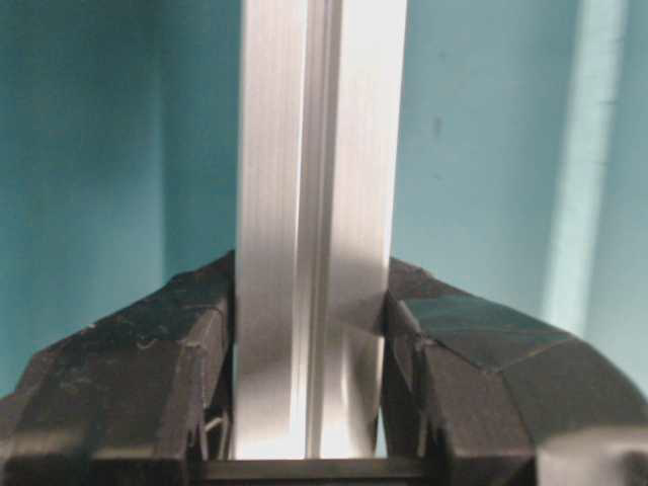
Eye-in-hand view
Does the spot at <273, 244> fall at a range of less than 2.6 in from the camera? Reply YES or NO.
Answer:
NO
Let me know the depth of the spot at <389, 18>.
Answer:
Looking through the camera, the spot at <389, 18> is about 4.5 in away.
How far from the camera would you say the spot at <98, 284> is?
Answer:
The camera sees the spot at <98, 284> at a depth of 8.4 in.
